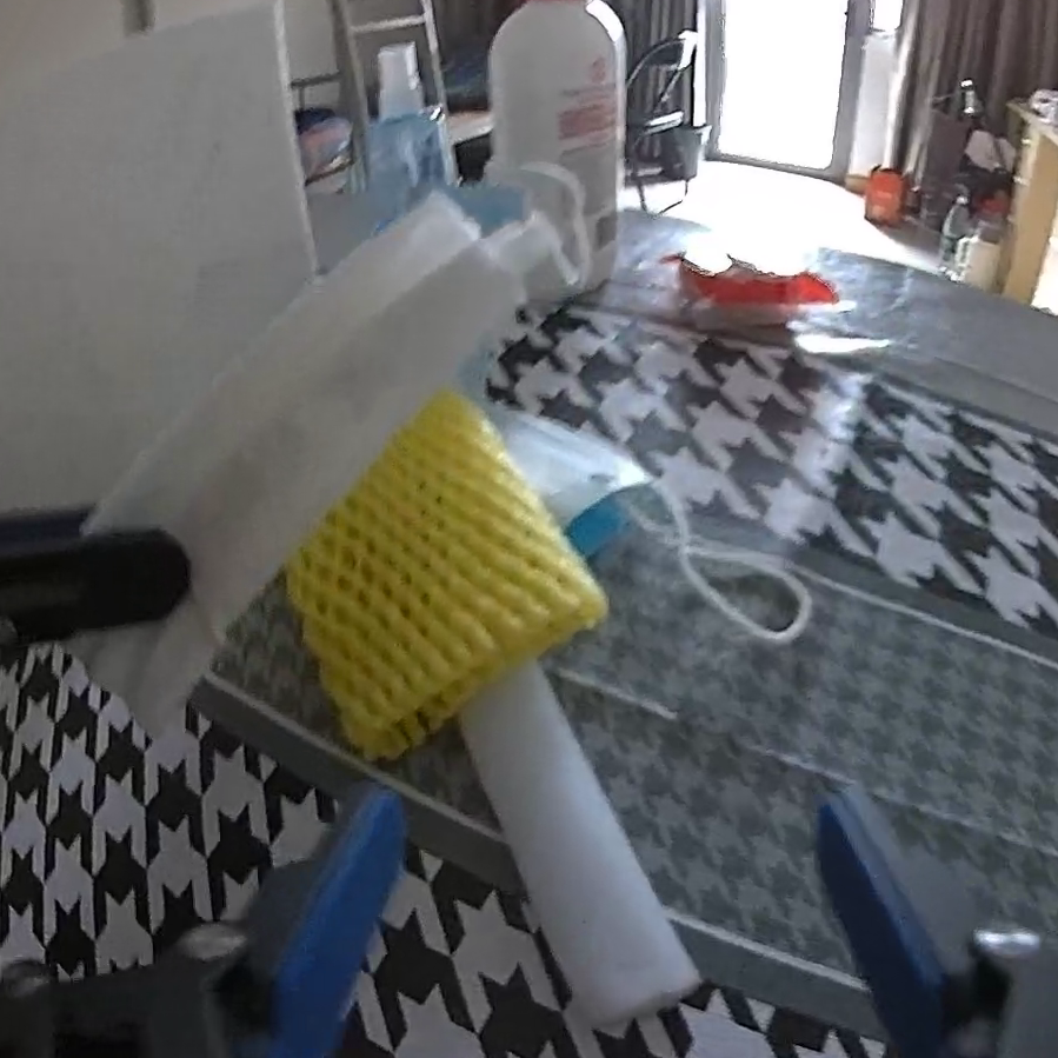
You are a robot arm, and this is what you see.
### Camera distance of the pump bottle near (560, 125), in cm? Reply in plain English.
From the lens, the pump bottle near (560, 125) is about 25.2 centimeters away.

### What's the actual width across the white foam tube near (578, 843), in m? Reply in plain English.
The white foam tube near (578, 843) has a width of 0.022 meters.

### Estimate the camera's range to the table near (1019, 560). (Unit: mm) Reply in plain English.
The table near (1019, 560) has a depth from the camera of 204 millimeters.

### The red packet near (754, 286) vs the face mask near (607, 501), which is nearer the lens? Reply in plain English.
Between the red packet near (754, 286) and the face mask near (607, 501), the one closer to the camera is the face mask.

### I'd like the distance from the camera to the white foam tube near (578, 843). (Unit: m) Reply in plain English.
In this image, the depth of the white foam tube near (578, 843) is roughly 0.134 meters.

